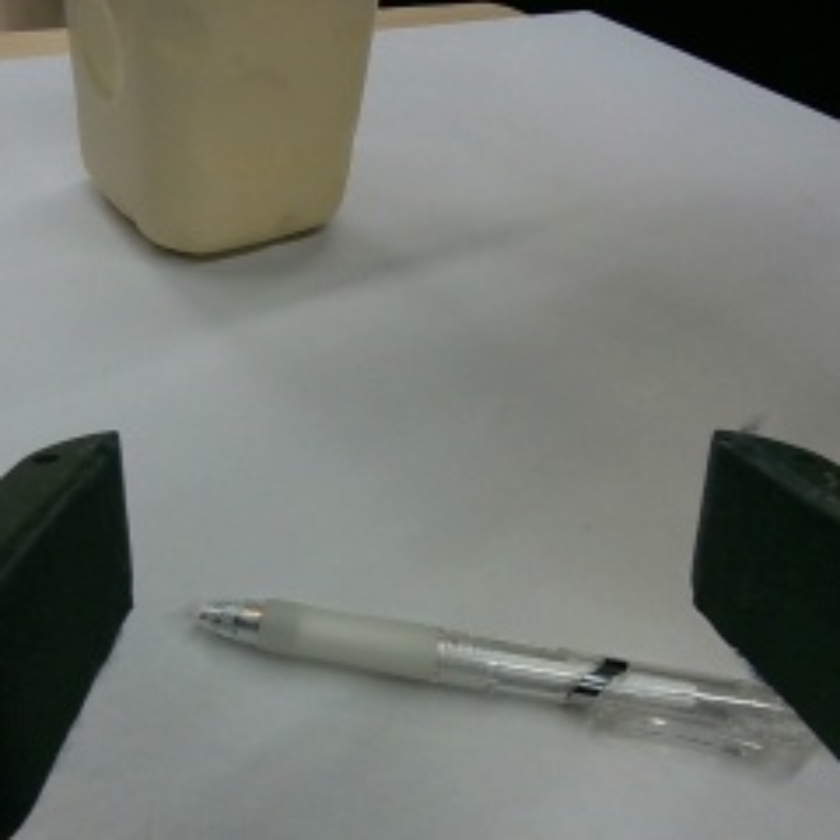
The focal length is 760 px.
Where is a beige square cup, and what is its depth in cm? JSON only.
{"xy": [215, 78], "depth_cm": 22.3}
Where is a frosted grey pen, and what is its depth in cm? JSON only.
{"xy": [722, 715], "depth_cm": 16.6}
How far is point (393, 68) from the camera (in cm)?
45.9
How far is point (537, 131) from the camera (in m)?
0.422
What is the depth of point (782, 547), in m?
0.083
